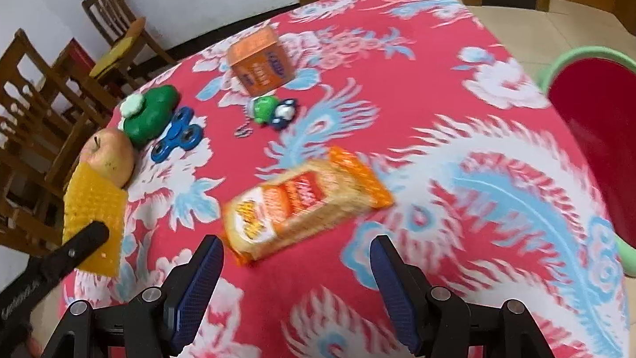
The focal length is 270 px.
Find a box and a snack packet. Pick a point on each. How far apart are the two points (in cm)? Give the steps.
Box: at (261, 59), depth ≈ 22.2 cm
Snack packet: at (305, 204), depth ≈ 14.9 cm
Gap in the image plane ≈ 11.9 cm
Depth gap = 22.2 - 14.9 = 7.3 cm
Straight-line distance = √(gap in the image plane² + depth gap²) = √(11.9² + 7.3²) = 14.0 cm
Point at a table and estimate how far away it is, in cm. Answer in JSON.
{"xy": [459, 87], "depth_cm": 17.1}
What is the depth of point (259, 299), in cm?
15.2
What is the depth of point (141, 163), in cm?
28.4
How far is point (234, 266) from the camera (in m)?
0.170
